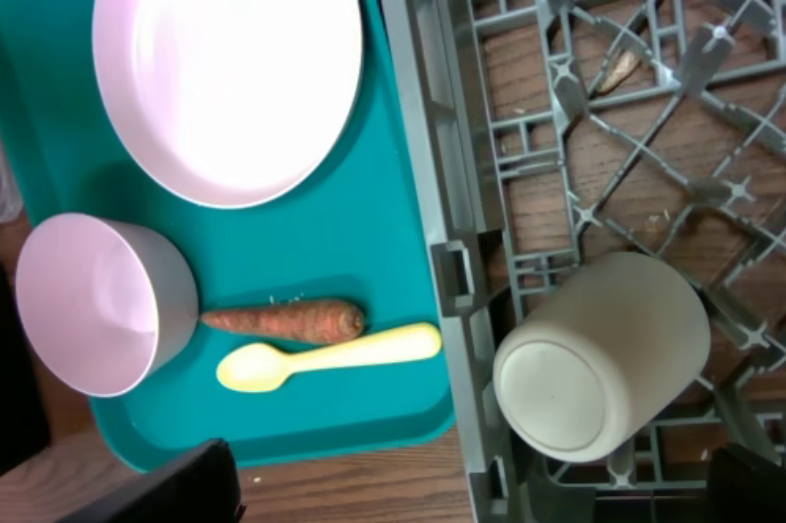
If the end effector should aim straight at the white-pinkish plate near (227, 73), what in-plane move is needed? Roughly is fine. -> 15 centimeters to the left, 6 centimeters up.
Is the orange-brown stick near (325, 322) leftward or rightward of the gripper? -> Left.
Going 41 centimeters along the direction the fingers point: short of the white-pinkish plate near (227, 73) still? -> No.
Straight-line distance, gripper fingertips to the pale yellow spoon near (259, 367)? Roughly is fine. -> 28 centimeters.
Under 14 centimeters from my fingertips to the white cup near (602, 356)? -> Yes.
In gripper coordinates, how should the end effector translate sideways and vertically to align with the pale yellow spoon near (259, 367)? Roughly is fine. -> 14 centimeters to the left, 12 centimeters down.
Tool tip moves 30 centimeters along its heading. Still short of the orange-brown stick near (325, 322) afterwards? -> No.
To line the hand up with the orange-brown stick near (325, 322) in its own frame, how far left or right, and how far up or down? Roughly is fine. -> 9 centimeters to the left, 8 centimeters down.
